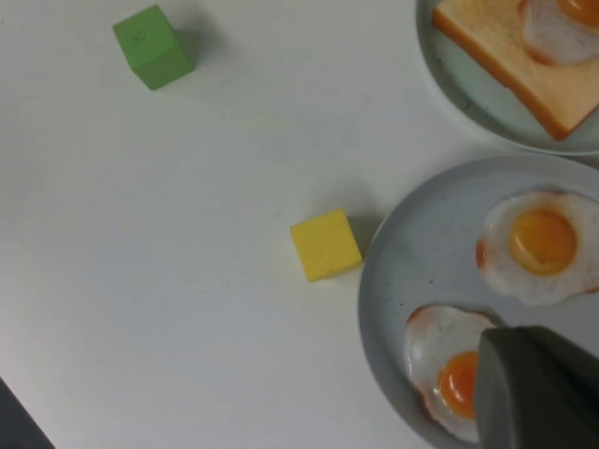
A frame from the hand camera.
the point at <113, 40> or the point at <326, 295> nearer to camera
The point at <326, 295>
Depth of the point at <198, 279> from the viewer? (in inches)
15.1 inches
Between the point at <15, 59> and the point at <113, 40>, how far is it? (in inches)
3.1 inches
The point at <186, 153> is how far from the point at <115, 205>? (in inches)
2.5 inches
